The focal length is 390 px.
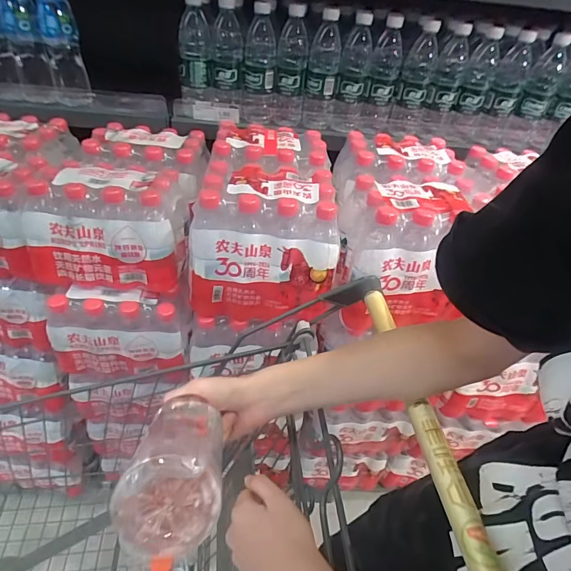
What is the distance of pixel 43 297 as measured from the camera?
0.75m

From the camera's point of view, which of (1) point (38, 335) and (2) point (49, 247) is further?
(1) point (38, 335)

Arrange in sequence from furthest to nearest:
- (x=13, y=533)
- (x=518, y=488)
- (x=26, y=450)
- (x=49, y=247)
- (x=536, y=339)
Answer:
1. (x=26, y=450)
2. (x=13, y=533)
3. (x=49, y=247)
4. (x=518, y=488)
5. (x=536, y=339)

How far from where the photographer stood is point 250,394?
1.346ft

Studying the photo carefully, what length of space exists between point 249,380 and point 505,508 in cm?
26.0

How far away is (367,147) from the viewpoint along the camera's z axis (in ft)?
2.66

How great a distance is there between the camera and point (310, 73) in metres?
0.85

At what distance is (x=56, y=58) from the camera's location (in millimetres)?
799

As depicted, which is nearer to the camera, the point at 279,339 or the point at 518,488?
the point at 518,488

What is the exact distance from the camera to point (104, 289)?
708mm

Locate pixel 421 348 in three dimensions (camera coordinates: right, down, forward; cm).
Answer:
(13.6, 6.3, 39.4)

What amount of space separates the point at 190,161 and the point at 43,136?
0.30 meters

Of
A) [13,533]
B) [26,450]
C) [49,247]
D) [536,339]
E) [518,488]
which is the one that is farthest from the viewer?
[26,450]

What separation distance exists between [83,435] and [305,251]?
77.2 centimetres

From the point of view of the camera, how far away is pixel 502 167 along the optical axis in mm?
805

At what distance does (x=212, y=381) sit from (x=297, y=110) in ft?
2.33

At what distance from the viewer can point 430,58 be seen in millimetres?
848

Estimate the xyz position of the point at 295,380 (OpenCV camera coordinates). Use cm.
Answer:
(1.0, 10.1, 41.4)

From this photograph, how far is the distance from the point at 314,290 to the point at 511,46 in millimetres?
719

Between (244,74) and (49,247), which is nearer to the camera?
(49,247)

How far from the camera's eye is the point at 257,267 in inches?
25.32

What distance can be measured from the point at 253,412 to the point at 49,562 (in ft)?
2.03

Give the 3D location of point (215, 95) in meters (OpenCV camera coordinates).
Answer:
(-0.152, -0.416, 0.859)
